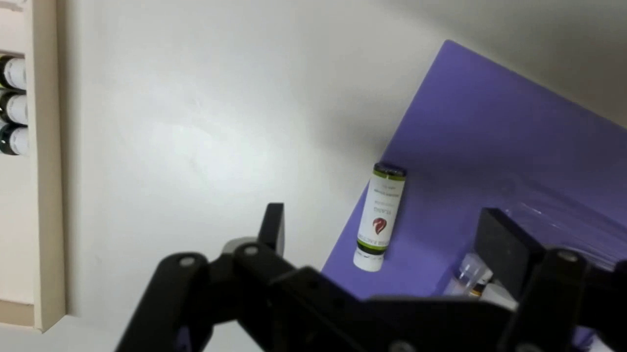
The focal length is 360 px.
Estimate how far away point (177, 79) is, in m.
0.267
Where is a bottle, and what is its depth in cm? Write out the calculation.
Location: (378, 214)
Edge pixels: (364, 270), (391, 165)
Size in pixels = √((391 − 364)² + (270 − 165)²) = 108 px
Physical size ≈ 8.2 cm
Depth = focal length × physical size / size in pixels = 360 × 8.2 / 108 = 27.3 cm
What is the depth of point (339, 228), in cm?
28.5
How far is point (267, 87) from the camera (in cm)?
26.4
